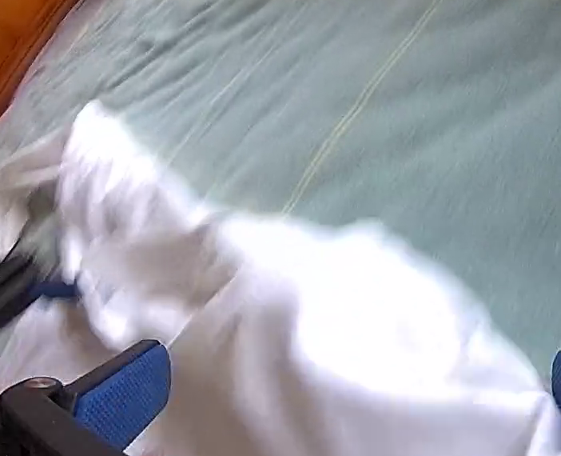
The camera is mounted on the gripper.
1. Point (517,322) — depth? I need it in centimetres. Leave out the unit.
16.2
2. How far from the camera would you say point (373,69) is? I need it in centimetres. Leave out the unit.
28.2
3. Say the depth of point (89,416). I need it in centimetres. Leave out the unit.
10.0
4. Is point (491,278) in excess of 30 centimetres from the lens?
no
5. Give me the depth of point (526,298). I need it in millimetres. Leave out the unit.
163
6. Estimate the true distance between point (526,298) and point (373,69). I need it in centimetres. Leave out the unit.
15.7
